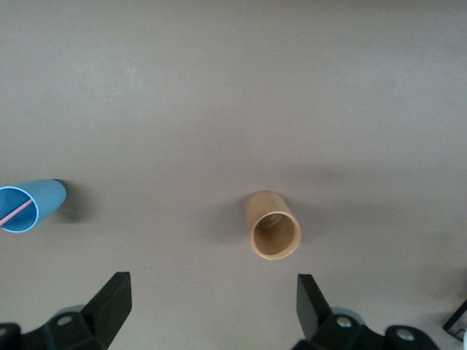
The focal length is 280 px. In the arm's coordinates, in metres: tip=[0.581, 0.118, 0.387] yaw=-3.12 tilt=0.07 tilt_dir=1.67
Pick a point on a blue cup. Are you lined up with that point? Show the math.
Blue cup: at (47, 193)
Where the gripper would land: (226, 169)
Gap right in the picture ≈ -0.304 m
Gap up in the picture ≈ -0.024 m
Picture right, in the arm's axes = (cos(yaw), sin(yaw)) = (cos(-3.12), sin(-3.12)) = (-1.000, -0.022)
Picture up, in the arm's axes = (-sin(yaw), cos(yaw)) = (0.022, -1.000)
Move = gap right × picture right + gap up × picture up = -0.304 × (-1.000, -0.022) + (-0.024) × (0.022, -1.000) = (0.303, 0.031) m
Goal = tip + move = (0.581, 0.118) + (0.303, 0.031) = (0.884, 0.149) m
Distance to move = √(0.303² + 0.031²) = 0.305 m
Lined up (within 0.02 m)? 0.305 ≥ 0.02, so no
